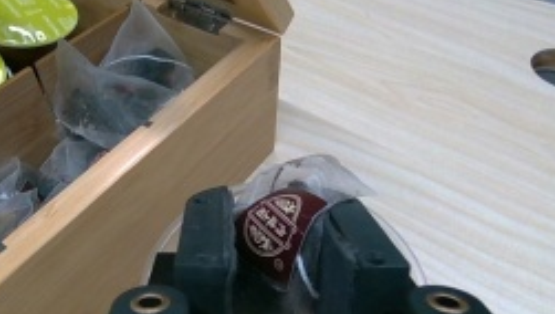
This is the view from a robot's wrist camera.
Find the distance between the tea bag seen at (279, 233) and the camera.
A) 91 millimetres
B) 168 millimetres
A
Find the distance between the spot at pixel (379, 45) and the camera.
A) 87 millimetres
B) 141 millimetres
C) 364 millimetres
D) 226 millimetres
C
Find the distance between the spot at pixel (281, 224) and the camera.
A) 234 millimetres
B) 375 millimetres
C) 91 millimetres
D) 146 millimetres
C
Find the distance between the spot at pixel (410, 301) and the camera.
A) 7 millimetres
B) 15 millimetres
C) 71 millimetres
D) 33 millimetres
C
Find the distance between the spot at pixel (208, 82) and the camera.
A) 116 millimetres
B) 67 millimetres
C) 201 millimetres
C
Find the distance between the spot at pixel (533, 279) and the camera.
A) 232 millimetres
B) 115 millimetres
A
